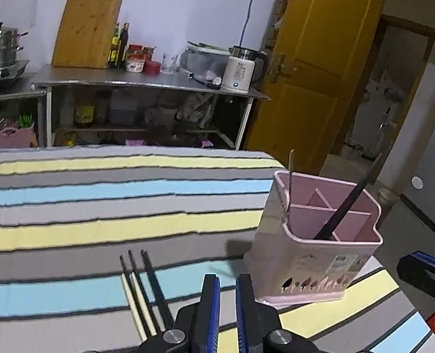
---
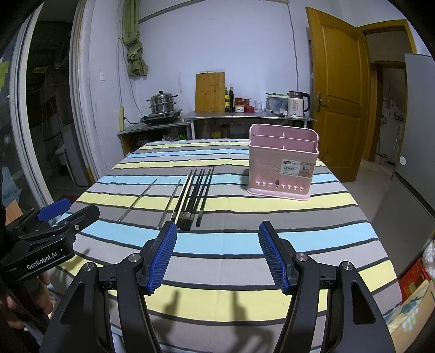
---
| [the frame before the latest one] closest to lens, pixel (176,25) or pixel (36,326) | pixel (36,326) |
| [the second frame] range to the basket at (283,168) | 31.8 cm |
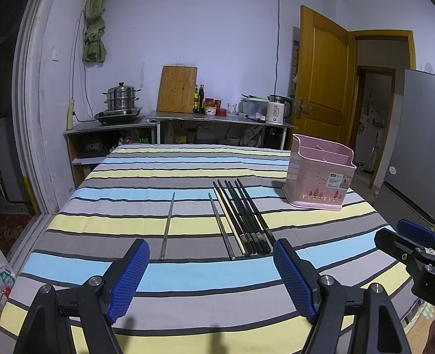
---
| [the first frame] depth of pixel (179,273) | 33.1 cm |
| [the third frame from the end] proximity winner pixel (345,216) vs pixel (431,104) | pixel (345,216) |
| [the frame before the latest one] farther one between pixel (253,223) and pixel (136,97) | pixel (136,97) |
